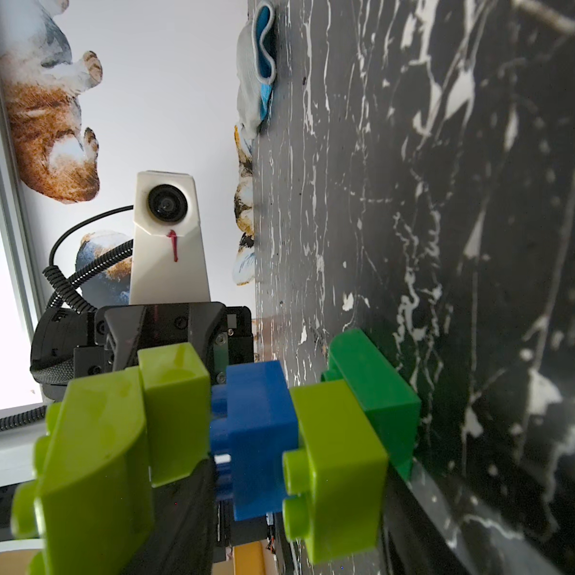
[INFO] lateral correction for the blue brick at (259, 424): Left: 11 millimetres.
